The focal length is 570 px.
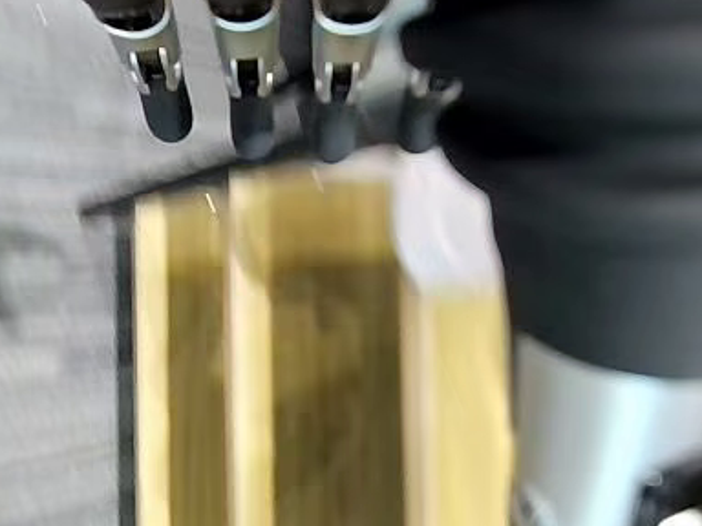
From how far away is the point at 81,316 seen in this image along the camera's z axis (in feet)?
2.029

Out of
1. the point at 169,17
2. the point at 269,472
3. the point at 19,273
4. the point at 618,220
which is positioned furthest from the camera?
the point at 19,273

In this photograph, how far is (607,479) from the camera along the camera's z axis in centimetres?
6.2

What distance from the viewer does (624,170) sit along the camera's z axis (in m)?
0.049

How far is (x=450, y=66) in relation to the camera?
2.42 inches

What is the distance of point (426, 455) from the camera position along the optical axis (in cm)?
30.0

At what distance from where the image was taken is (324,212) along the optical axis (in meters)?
0.477

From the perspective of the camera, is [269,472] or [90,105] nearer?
[269,472]

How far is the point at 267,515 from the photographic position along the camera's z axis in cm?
44.3

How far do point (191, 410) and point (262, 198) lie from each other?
27.2 centimetres

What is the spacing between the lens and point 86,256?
2.039 feet

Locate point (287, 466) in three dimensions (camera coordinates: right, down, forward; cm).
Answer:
(-5.0, 16.1, 45.4)

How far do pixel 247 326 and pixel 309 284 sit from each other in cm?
6.4

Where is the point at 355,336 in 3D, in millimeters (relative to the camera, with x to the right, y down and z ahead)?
(4, 65, 497)

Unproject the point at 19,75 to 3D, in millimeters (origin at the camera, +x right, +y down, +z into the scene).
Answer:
(-345, -195, 578)

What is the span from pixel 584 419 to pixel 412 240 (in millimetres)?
221

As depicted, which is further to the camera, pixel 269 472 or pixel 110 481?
pixel 110 481

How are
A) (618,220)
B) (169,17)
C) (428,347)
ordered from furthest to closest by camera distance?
(428,347) → (169,17) → (618,220)

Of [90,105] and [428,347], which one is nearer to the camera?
[428,347]

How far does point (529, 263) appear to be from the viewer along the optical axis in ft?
0.200

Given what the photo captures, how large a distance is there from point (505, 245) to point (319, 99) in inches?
4.11

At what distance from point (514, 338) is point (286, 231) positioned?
39.0 cm

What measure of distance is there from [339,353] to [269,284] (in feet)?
0.301
